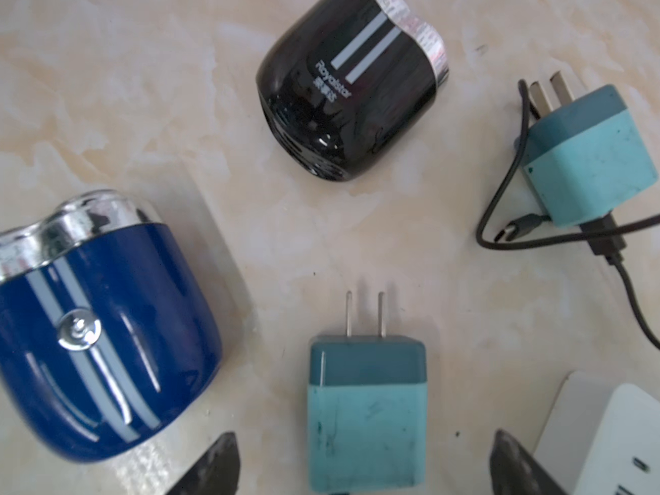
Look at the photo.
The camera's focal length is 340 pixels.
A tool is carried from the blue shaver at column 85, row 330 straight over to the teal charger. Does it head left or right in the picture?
right
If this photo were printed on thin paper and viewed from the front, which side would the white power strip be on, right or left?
right
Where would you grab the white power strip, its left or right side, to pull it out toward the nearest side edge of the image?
right
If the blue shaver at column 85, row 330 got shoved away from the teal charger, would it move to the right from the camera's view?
no
